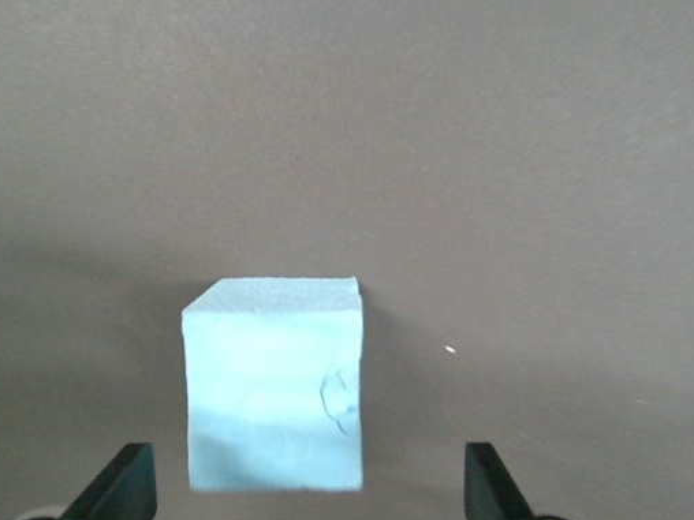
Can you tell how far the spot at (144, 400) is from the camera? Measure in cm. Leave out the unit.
21.8
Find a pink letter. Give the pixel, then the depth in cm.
Can't see any pink letter.
